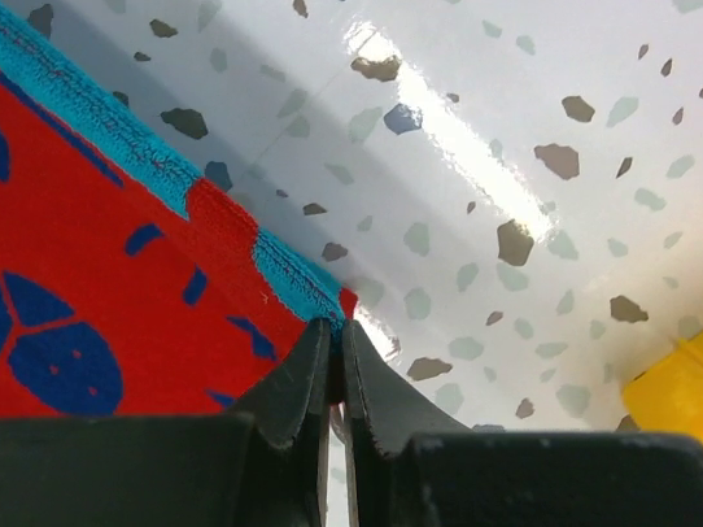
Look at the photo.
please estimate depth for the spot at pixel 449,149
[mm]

209 mm

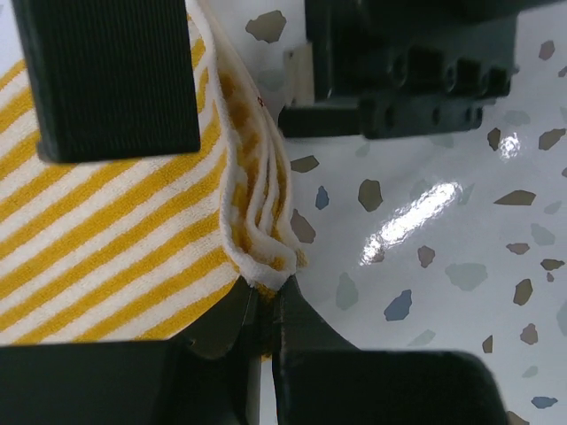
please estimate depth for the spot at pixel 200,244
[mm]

161 mm

